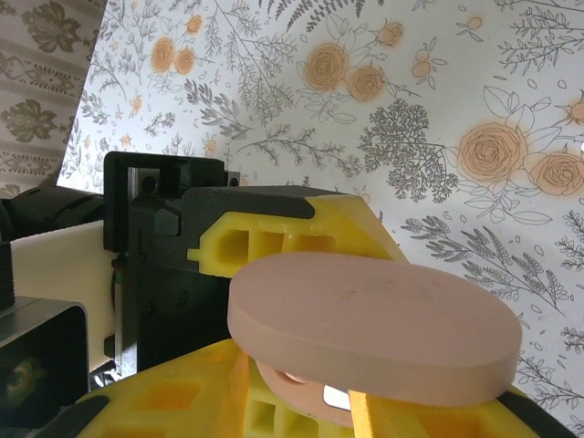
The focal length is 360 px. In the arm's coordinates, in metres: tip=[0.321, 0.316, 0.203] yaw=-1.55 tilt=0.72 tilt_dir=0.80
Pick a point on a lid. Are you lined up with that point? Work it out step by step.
Lid: at (374, 328)
Where the gripper would land if lowered vertically: (434, 277)
Offset right in the image: about 0.028 m (as if seen from straight overhead; perspective puts the point's pixel left of the landing spot)
Offset up in the image: about 0.013 m (as if seen from straight overhead; perspective puts the point's pixel below the landing spot)
Image right, in the arm's axes = (cos(yaw), sin(yaw)) = (cos(-1.55), sin(-1.55)) = (0.021, -1.000)
Image up, in the arm's axes = (-sin(yaw), cos(yaw)) = (1.000, 0.021)
Move = offset right * image right + offset up * image up = 0.028 * (0.021, -1.000) + 0.013 * (1.000, 0.021) = (0.014, -0.028) m
Goal = tip + move = (0.321, 0.316) + (0.014, -0.028) = (0.335, 0.288) m
Length of the move = sqrt(0.014^2 + (-0.028)^2) = 0.031 m
Lined up (within 0.02 m)? 0.031 >= 0.02, so no
